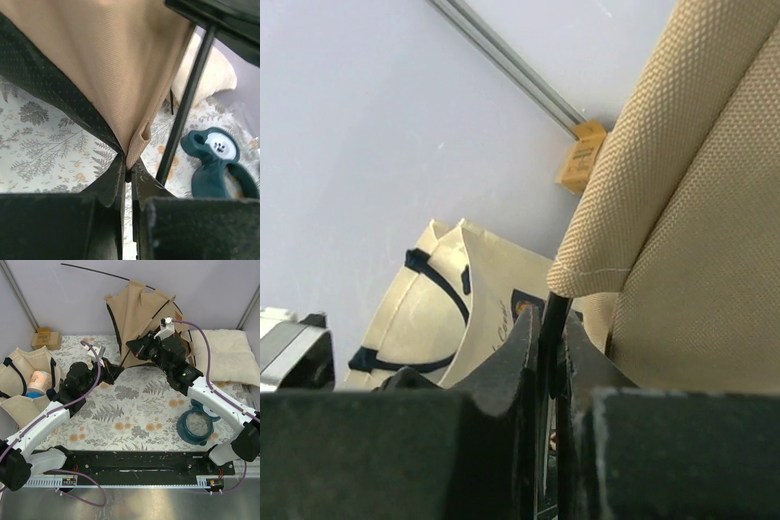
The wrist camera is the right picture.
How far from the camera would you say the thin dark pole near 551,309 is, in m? Approximately 0.120 m.
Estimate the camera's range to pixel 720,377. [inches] Approximately 6.2 in.
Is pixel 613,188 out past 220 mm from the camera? Nope.
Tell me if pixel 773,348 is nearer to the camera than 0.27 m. Yep.
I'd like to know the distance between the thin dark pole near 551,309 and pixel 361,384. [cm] Approximately 56.9 cm.
